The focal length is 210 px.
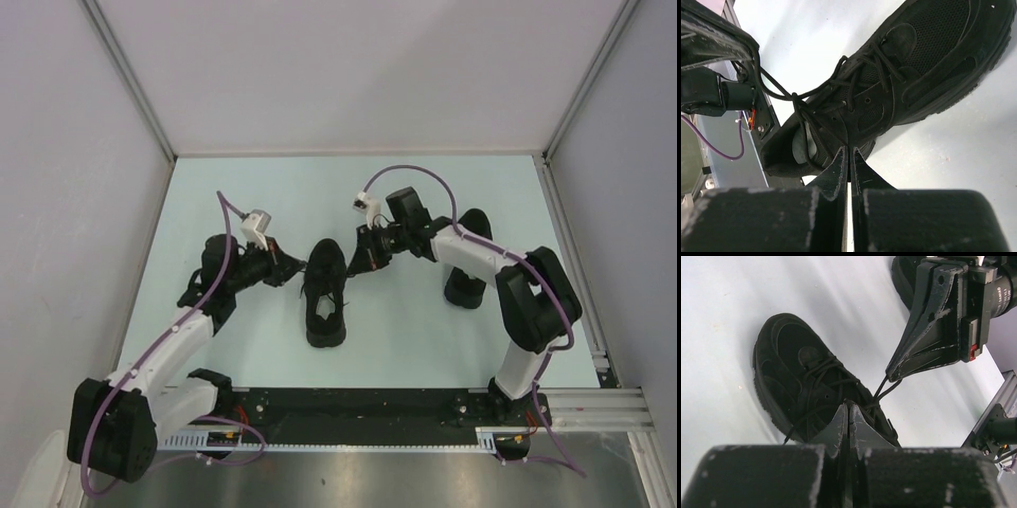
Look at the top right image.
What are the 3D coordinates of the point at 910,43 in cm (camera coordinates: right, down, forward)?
(4.5, -6.3, 15.4)

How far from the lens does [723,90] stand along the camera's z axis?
0.40 meters

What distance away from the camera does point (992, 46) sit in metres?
0.15

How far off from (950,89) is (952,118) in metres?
0.04

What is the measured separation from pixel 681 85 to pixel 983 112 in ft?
1.43

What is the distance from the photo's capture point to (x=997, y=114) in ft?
0.59

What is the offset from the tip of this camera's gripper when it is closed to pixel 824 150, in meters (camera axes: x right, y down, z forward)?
(-0.025, 0.006, 0.046)

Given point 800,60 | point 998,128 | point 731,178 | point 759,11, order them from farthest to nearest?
point 731,178
point 759,11
point 800,60
point 998,128

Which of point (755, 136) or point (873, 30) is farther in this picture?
point (755, 136)

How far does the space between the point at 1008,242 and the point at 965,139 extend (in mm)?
96

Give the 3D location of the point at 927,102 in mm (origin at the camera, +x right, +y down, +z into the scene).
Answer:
(66, -22, 178)

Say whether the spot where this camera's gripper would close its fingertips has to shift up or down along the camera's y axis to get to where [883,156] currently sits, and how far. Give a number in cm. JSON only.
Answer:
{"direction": "down", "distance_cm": 2.0}

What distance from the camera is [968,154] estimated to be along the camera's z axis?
0.646 ft

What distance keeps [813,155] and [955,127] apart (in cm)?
14.7

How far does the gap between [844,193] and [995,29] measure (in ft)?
0.50

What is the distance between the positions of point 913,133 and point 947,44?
0.359ft

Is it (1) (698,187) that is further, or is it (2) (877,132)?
(1) (698,187)

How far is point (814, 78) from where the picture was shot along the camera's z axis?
1.109 ft

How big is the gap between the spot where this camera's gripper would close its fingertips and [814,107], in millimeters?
53

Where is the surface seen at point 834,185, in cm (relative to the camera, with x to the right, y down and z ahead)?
(-0.7, 2.3, 8.0)

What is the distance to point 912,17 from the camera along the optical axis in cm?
15.7

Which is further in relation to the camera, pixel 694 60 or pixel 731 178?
pixel 731 178

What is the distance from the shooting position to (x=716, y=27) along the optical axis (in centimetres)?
13.4

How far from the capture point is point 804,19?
1.134 ft

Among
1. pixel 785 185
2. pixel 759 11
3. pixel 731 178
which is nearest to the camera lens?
pixel 785 185

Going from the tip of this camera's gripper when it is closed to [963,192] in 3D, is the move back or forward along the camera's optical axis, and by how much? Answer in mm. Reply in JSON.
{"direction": "back", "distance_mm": 115}

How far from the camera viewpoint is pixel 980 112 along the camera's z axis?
0.616ft
